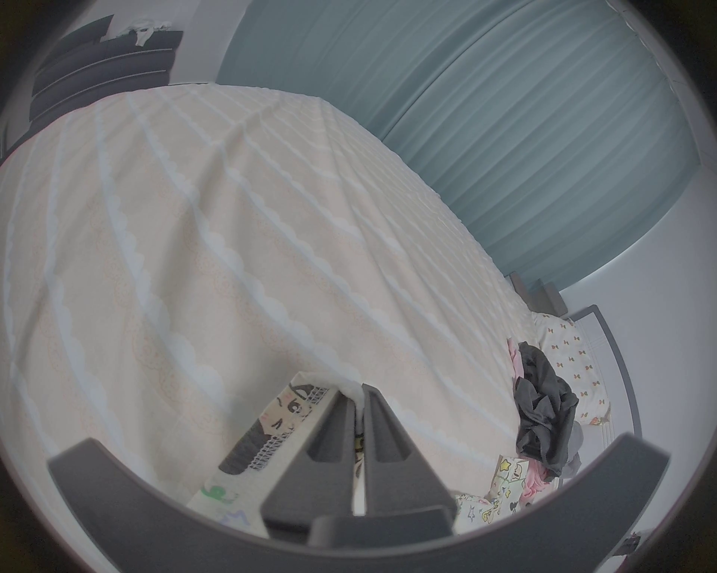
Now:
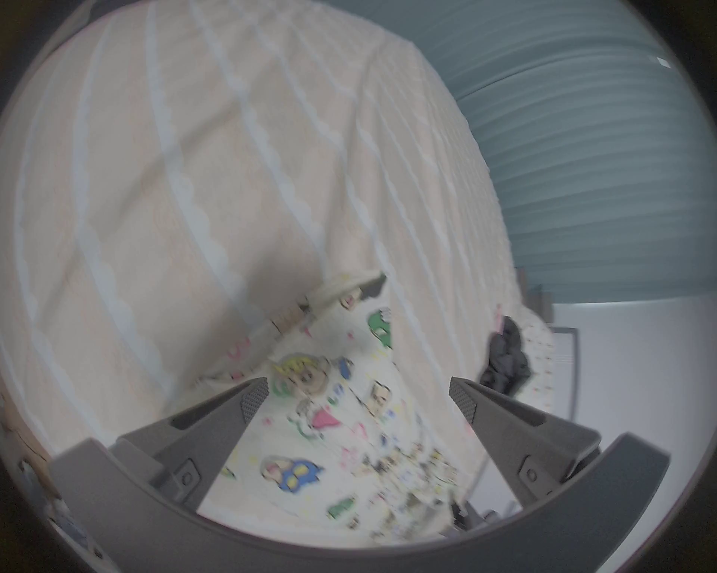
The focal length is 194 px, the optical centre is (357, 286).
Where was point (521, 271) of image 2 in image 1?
[513, 276]
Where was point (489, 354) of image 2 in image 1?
[519, 410]
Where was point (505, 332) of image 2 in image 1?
[528, 366]
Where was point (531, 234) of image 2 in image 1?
[507, 236]
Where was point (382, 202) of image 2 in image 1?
[254, 347]
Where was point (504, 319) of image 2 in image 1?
[520, 349]
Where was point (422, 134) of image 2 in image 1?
[329, 193]
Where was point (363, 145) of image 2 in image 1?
[207, 263]
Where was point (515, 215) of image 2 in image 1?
[484, 226]
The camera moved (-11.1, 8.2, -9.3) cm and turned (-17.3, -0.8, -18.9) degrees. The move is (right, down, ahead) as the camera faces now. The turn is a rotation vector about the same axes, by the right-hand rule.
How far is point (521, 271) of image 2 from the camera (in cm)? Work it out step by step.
In image 1: (513, 276)
Lens distortion: too large to triangulate
Depth by eye: about 128.9 cm
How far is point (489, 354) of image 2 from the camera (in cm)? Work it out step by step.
In image 1: (519, 410)
Lens distortion: too large to triangulate
Depth by eye: about 50.5 cm
